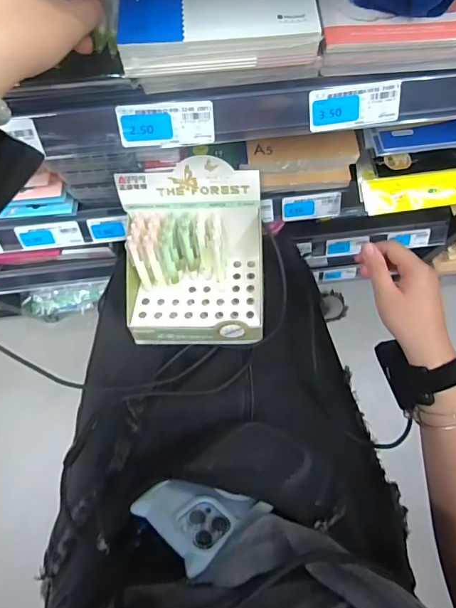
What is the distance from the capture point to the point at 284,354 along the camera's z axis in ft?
1.788

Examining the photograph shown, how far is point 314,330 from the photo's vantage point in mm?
539

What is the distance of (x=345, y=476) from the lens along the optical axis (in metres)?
0.489

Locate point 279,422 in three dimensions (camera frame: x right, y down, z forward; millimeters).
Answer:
(60, 120, 519)

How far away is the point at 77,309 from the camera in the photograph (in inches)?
38.86

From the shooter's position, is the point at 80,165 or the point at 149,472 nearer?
the point at 80,165

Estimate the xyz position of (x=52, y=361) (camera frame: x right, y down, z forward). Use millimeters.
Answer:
(-362, 100, 977)

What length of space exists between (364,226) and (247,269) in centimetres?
31.3

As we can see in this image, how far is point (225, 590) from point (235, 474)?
3.61 inches

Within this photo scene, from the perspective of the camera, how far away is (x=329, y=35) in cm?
28.4

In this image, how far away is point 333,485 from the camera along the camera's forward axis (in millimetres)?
478

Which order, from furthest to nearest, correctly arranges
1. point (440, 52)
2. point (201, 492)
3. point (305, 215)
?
point (305, 215) → point (201, 492) → point (440, 52)

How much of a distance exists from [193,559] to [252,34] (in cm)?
38.7

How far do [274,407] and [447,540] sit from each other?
7.72 inches

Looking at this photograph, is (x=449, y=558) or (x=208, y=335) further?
(x=208, y=335)

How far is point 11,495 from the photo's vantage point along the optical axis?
1042 mm

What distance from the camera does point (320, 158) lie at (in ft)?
1.590

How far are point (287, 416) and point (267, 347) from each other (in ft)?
0.264

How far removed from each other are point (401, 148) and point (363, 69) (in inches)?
8.26

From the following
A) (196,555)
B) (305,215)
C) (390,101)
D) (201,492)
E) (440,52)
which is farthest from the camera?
(305,215)

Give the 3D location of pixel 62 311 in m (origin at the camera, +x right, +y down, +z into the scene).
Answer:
(-0.352, -0.002, 0.978)

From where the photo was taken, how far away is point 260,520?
0.392 m
